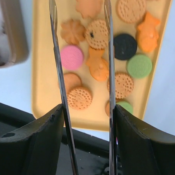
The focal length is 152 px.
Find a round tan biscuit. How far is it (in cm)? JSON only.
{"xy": [97, 33], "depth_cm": 25.1}
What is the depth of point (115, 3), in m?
0.246
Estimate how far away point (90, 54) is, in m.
0.263
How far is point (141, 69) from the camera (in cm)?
27.0
